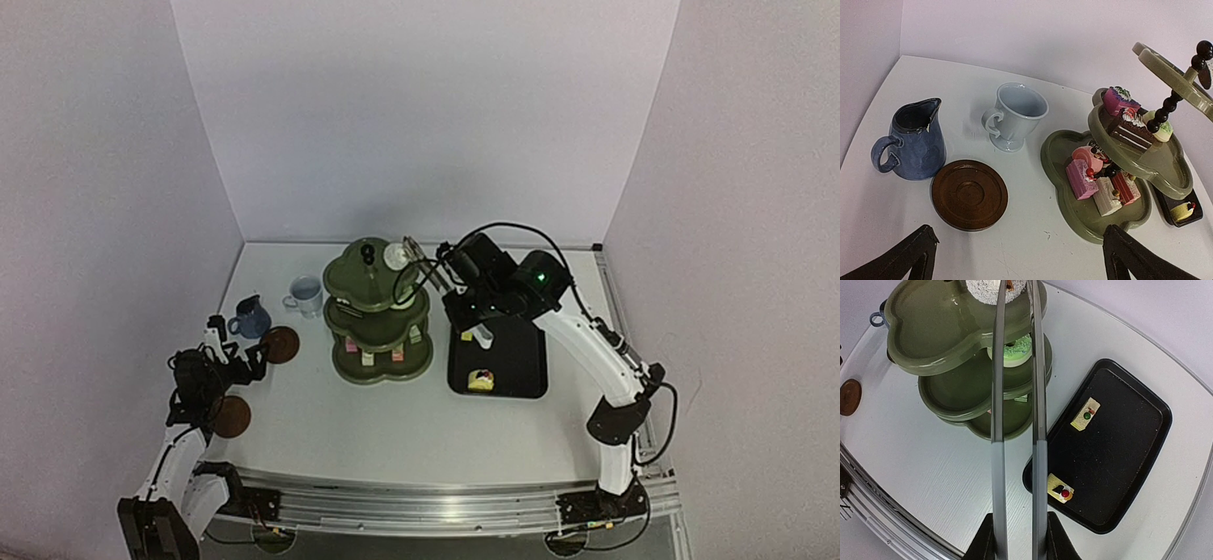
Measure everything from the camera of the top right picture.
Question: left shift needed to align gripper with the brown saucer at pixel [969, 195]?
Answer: yes

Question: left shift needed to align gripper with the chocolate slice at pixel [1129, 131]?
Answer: no

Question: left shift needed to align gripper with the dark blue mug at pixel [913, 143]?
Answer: yes

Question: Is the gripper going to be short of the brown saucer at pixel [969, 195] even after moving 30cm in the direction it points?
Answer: no

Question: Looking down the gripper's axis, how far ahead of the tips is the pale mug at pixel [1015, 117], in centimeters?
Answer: 20.7cm

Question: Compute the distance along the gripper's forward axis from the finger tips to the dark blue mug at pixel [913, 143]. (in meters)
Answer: 0.131m

